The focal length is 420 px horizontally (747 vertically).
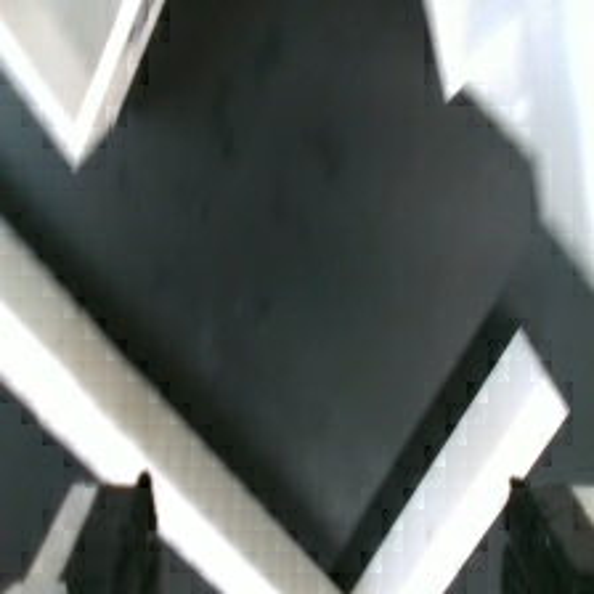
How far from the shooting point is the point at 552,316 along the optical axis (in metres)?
0.246

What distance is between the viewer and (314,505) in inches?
10.82

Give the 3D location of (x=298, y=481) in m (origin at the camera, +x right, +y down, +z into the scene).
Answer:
(-0.002, 0.069, 0.270)

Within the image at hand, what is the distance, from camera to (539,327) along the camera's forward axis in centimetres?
24.7

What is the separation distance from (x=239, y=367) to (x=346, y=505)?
0.089 m

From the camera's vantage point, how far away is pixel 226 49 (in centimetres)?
20.6

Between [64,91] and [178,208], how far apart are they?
0.061 m

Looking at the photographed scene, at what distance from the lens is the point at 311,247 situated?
23.2 centimetres

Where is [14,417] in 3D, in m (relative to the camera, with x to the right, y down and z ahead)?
(-0.173, 0.043, 0.253)

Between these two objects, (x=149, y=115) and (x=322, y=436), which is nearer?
(x=149, y=115)

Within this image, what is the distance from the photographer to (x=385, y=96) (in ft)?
0.701

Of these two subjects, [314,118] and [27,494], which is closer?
[314,118]

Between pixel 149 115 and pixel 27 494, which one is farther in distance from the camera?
pixel 27 494

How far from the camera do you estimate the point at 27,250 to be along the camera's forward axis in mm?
227

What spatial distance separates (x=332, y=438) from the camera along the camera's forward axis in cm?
26.3

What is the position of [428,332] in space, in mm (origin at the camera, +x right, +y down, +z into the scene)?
(75, 13, 246)

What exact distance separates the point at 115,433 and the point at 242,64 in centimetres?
12.4

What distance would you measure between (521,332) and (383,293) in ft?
0.269

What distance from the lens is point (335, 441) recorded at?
0.865ft

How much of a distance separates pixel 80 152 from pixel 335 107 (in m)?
0.118

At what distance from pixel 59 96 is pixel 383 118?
0.149 m
